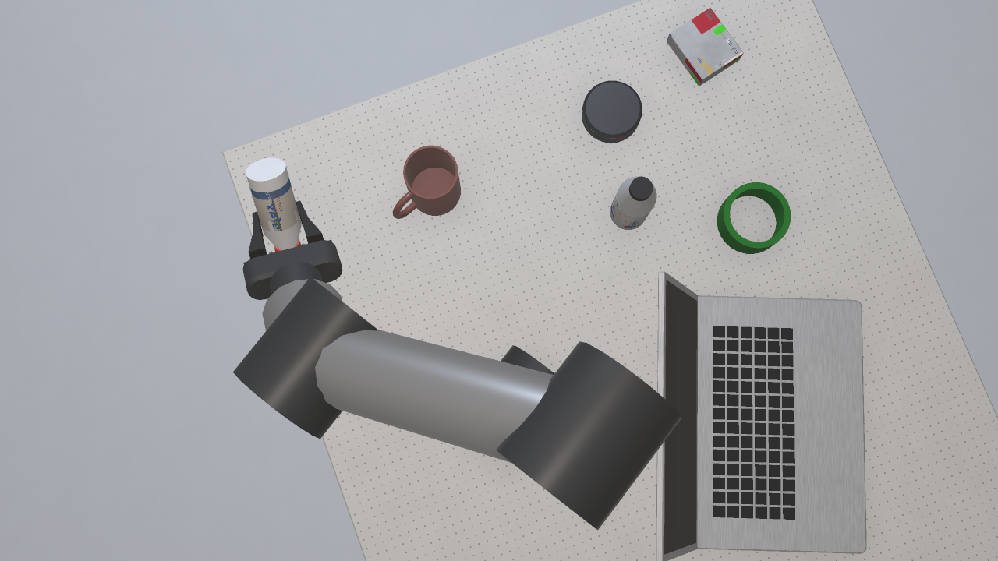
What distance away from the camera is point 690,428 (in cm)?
147.2

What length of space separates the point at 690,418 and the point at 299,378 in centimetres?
66.1

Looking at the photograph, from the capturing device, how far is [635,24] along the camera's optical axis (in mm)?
1620

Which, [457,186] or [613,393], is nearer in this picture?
[613,393]

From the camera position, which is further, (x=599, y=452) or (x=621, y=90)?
(x=621, y=90)

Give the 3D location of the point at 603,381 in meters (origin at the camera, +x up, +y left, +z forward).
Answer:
(-0.079, -0.081, 0.858)

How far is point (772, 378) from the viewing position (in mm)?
1530

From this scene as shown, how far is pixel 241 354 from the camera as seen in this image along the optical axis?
7.943ft

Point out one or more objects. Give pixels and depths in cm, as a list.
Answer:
- mug (429,180): 158.1 cm

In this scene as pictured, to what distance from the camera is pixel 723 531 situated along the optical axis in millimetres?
1500

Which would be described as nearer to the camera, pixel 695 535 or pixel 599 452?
pixel 599 452

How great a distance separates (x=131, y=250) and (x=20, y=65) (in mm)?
512

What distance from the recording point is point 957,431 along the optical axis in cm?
153.1

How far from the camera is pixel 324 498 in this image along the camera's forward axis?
237.5cm

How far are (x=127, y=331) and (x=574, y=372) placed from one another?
1786 millimetres

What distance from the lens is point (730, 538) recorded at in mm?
1498

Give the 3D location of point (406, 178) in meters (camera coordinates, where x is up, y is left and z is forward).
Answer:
(0.137, 0.125, 1.485)

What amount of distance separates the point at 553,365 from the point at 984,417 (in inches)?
23.84
